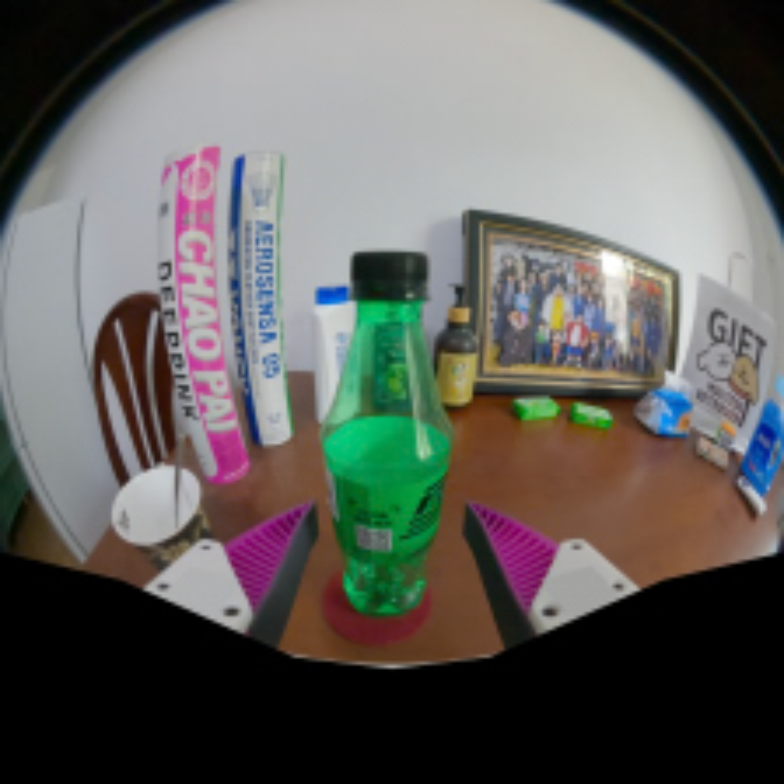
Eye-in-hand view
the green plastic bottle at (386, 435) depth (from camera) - 0.12 metres
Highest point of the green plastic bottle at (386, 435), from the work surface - 0.25 metres
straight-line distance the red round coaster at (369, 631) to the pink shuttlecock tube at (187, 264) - 0.36 metres
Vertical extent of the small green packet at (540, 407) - 0.02 metres
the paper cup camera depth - 0.20 metres
